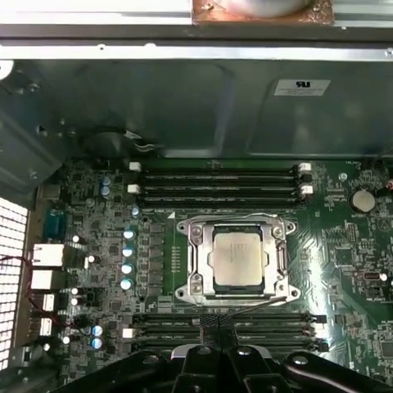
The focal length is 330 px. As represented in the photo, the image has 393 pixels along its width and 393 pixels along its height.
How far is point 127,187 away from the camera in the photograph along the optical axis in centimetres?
29.2

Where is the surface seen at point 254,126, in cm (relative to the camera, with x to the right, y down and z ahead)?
(4.4, -5.2, 24.2)

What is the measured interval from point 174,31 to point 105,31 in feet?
0.109

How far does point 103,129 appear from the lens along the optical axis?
9.54 inches

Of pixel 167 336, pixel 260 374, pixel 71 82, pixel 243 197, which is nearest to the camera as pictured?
pixel 260 374

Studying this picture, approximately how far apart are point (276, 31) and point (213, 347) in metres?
0.144

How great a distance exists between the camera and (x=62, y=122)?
0.230 meters

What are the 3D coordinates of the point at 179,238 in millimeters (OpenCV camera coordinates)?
(-14, 36, 279)

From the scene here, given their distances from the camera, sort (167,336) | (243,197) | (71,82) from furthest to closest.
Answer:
(243,197) → (167,336) → (71,82)

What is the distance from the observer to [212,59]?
154mm

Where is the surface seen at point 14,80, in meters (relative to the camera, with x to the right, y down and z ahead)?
(-0.090, -0.057, 0.160)

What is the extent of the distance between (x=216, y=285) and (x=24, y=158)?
6.66 inches

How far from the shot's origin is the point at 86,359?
25.4 cm

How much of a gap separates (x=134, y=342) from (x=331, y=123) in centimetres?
22.2

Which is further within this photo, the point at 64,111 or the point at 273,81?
the point at 64,111

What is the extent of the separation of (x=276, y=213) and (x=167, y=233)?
9.7cm

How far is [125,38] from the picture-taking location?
0.507 feet

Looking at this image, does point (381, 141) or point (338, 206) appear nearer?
point (381, 141)

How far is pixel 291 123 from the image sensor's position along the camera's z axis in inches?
9.40

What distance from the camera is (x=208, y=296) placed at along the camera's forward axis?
0.264 metres

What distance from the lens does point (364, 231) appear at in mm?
282

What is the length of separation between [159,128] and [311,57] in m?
0.125

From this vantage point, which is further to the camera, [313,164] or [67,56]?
[313,164]
